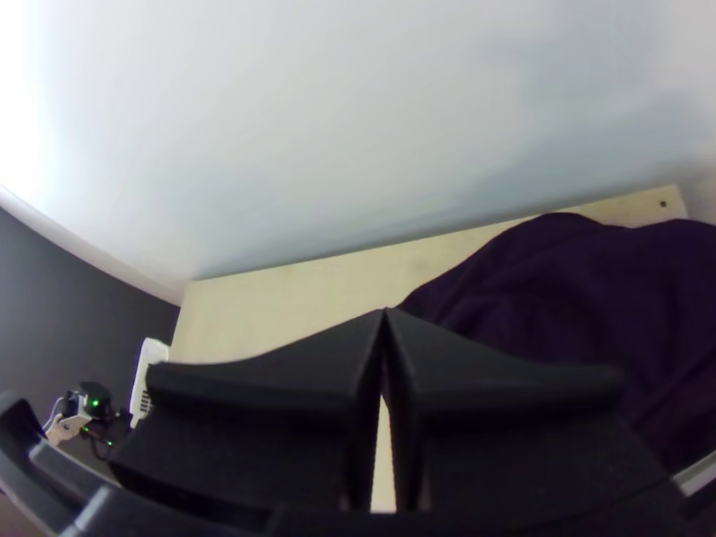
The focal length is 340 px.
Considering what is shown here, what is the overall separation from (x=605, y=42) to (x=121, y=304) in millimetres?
2123

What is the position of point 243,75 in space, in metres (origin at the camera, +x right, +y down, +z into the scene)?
(-0.125, -0.196, 0.300)

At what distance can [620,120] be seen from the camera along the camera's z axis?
0.25 metres

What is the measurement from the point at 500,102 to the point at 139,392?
5.199 ft

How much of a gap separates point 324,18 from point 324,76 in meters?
0.07

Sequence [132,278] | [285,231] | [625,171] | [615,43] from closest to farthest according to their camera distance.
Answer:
[615,43] → [625,171] → [285,231] → [132,278]

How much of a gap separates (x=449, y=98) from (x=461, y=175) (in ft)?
0.39

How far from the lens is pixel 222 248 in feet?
2.48

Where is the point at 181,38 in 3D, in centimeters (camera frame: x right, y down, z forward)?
(-18.9, -22.6, 25.6)

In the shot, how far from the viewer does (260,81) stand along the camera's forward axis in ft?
1.00

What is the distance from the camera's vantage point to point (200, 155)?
1.450 ft

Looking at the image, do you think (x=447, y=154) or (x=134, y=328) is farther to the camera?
(x=134, y=328)

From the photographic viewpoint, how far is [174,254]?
88.1 centimetres

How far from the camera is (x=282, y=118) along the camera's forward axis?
35.5 cm

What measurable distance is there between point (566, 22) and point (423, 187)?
27.3 cm

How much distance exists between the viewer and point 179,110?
358 mm

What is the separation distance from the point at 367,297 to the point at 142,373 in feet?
4.20

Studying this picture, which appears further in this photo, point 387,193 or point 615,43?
point 387,193

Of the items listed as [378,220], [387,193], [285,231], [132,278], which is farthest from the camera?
[132,278]

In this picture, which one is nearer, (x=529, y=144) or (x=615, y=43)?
(x=615, y=43)

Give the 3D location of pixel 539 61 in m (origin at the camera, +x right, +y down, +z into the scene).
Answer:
(0.158, -0.180, 0.228)

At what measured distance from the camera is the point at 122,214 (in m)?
0.71

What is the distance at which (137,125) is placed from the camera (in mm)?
392
